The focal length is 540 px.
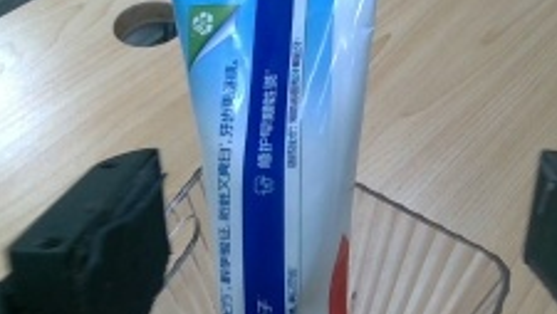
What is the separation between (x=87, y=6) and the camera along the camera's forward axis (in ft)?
1.296

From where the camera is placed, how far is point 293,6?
0.131 m

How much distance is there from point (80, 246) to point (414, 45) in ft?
1.055

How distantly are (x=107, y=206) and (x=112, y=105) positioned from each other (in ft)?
0.864

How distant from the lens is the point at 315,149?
12.8cm

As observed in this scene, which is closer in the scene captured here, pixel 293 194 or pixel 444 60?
pixel 293 194

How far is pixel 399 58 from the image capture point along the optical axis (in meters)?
0.353

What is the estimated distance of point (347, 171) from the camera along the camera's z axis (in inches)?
5.24

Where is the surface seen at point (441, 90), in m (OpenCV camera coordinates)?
(0.103, -0.042, 0.333)

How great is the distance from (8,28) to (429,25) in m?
0.289

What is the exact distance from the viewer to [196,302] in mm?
177

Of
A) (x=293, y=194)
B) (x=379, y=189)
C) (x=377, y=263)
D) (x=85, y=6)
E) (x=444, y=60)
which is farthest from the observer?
(x=85, y=6)

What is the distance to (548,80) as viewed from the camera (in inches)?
13.26

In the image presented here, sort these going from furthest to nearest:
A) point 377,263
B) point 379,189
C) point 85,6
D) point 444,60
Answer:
1. point 85,6
2. point 444,60
3. point 379,189
4. point 377,263

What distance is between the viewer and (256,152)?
0.130 m

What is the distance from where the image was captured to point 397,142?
308 millimetres

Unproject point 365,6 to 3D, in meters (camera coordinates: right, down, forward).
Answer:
(0.021, -0.036, 0.130)

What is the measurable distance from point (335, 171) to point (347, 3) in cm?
4.0

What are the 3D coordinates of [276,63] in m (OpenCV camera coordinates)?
(0.000, -0.022, 0.130)

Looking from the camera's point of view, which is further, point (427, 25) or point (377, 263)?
point (427, 25)

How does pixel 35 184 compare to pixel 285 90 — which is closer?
pixel 285 90

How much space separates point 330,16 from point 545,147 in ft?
0.741

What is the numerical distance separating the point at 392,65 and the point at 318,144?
0.775ft
